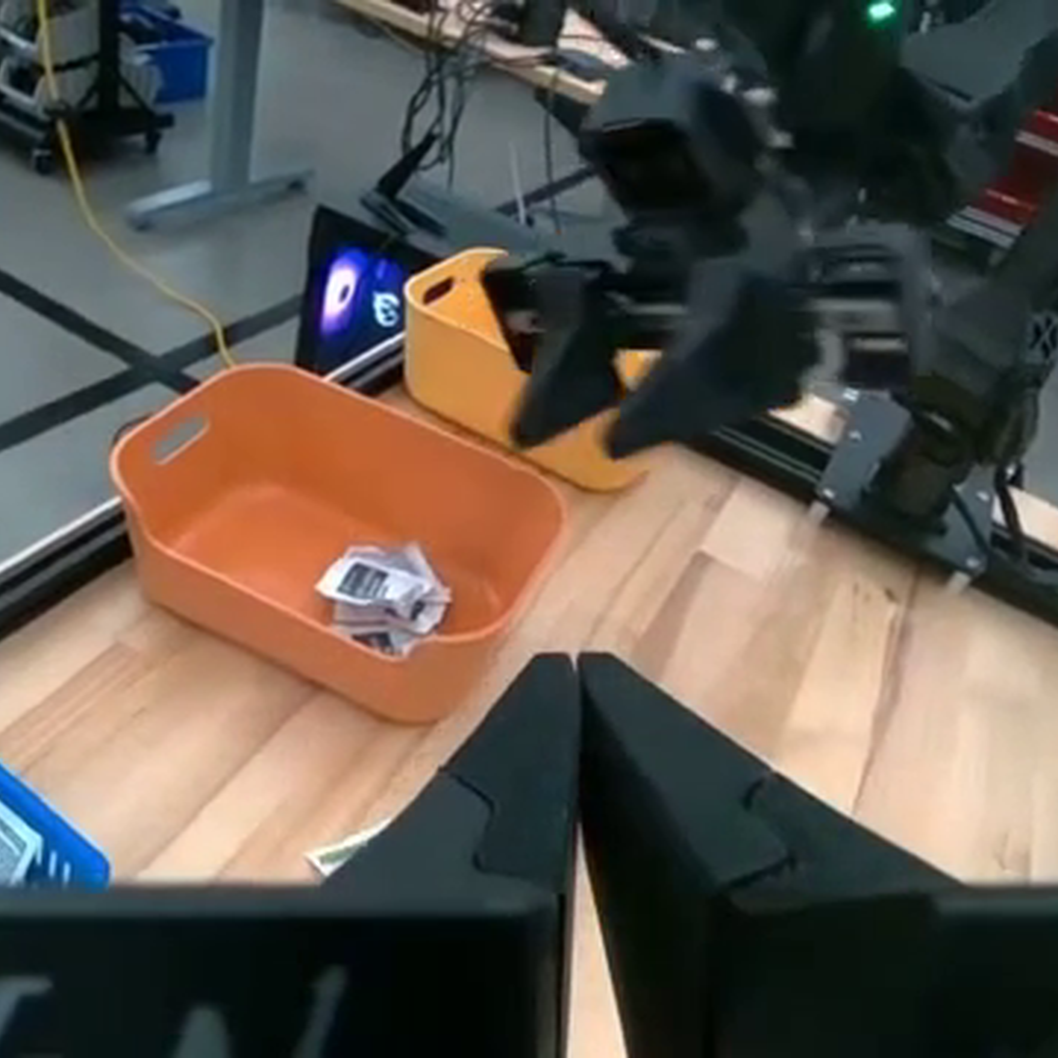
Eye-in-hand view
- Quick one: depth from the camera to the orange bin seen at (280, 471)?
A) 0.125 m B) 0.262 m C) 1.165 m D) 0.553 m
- D)
